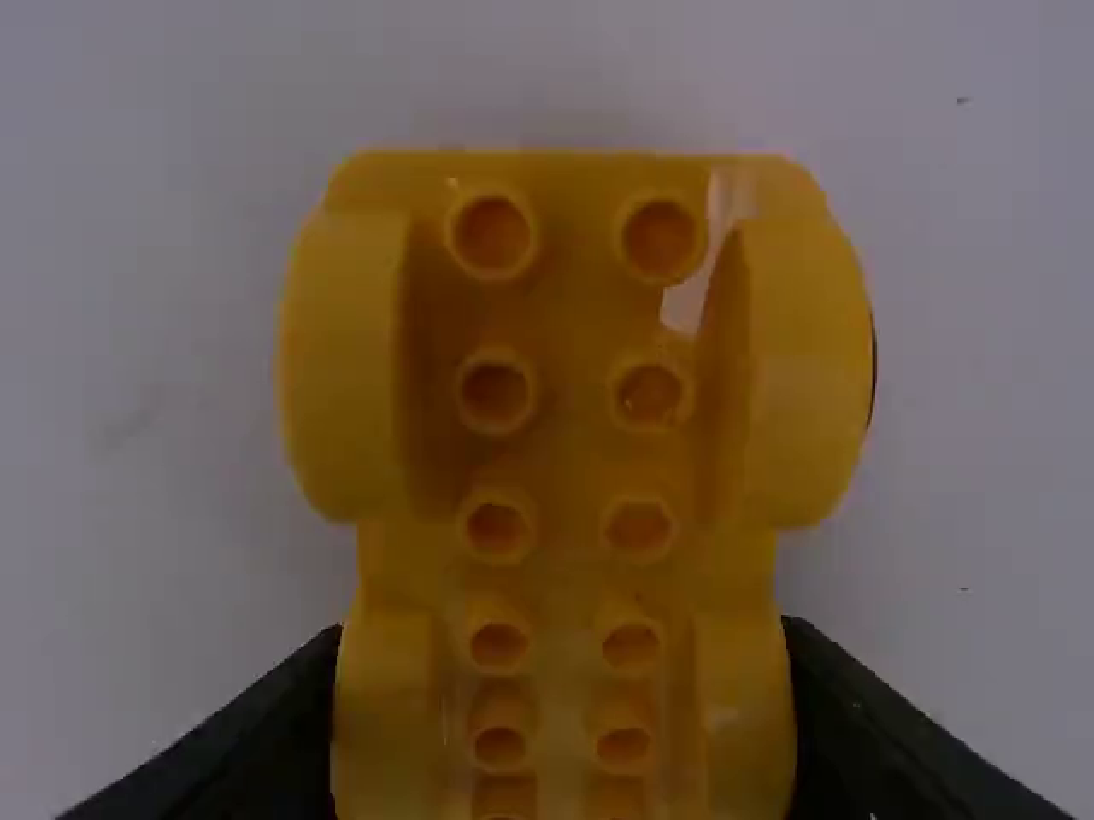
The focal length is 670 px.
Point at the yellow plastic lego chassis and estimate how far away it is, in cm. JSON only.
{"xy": [564, 323], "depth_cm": 6.7}
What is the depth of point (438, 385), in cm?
6.9
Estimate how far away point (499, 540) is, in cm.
7.3
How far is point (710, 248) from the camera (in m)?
0.07
